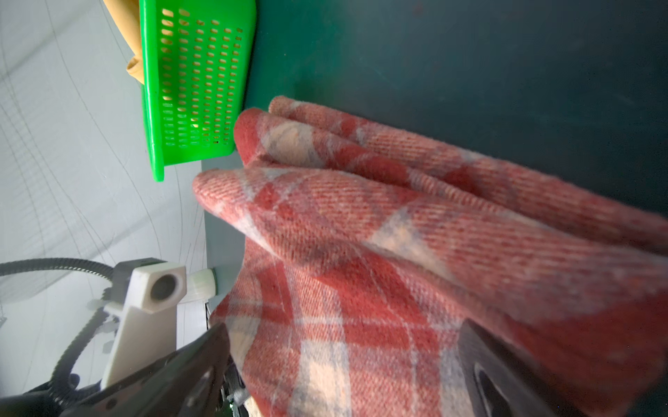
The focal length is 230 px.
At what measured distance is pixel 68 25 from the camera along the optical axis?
0.451m

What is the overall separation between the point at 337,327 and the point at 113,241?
0.649 metres

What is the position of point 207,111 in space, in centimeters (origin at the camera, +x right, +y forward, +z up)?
(-15.8, 27.5, 10.0)

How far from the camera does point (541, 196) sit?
0.248ft

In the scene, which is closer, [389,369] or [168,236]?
[389,369]

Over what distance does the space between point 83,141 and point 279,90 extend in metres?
0.533

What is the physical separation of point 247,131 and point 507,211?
16.7 cm

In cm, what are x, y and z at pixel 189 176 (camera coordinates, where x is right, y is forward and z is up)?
(-38.4, 59.1, 6.1)

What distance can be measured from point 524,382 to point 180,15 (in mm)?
307

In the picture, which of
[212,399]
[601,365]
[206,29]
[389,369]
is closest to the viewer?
[601,365]

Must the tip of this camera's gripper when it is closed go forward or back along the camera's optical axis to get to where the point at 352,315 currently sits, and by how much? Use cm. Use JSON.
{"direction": "forward", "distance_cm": 3.1}

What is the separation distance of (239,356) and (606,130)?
0.828 ft

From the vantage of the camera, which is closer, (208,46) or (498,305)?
(498,305)

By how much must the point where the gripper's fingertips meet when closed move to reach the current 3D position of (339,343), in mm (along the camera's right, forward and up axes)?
(0, 38, -24)

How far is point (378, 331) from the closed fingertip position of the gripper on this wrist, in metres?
0.029

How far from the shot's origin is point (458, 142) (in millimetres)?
105

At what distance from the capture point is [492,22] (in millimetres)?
92

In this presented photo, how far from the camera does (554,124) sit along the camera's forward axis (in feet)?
0.262

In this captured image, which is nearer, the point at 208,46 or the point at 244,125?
the point at 244,125

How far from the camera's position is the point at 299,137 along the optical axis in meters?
0.145

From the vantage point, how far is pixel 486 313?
76 millimetres

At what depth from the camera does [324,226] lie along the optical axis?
0.106 metres

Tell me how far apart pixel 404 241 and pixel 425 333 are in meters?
0.043

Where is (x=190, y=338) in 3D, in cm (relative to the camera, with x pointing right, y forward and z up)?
(-41.8, 64.8, -35.5)

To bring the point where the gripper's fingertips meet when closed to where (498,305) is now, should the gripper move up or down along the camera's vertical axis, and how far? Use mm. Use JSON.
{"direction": "up", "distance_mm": 20}

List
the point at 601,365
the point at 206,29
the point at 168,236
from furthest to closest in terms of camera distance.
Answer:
the point at 168,236
the point at 206,29
the point at 601,365

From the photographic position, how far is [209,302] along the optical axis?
0.602 m
